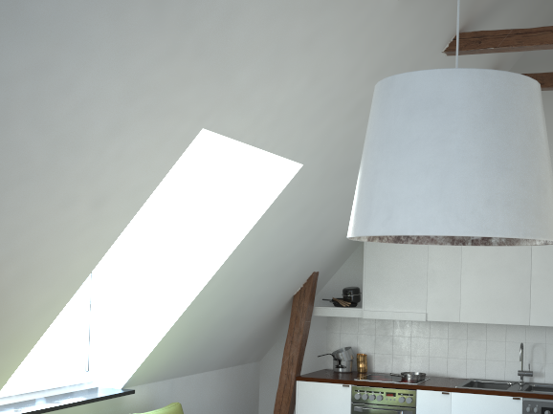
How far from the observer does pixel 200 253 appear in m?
6.10

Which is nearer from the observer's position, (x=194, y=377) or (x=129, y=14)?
(x=129, y=14)

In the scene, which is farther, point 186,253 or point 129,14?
point 186,253

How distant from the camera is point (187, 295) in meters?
6.11

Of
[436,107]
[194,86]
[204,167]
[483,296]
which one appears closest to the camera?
[436,107]

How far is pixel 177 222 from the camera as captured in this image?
20.3 feet

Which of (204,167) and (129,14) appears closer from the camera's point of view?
(129,14)

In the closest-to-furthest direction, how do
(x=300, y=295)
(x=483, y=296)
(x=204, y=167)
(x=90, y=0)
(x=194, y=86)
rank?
(x=90, y=0)
(x=194, y=86)
(x=204, y=167)
(x=483, y=296)
(x=300, y=295)

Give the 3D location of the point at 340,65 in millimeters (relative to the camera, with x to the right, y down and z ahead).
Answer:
(387, -853, 5193)

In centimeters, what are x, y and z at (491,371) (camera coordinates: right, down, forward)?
(197, 150, 760)

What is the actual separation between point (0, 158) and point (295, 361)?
4667 millimetres

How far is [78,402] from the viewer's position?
5621mm

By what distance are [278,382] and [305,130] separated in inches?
123

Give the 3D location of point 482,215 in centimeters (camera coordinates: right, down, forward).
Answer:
(60, 2, 244)

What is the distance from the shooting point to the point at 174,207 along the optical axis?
6215 mm

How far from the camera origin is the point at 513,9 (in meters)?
6.73

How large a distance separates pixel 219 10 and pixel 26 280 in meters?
1.65

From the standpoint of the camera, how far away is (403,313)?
24.6ft

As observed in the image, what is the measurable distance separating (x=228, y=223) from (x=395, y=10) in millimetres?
1874

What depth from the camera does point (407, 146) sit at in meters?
2.56

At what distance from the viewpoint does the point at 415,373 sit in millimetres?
7667

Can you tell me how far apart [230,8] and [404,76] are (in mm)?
1551

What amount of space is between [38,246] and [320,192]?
272cm
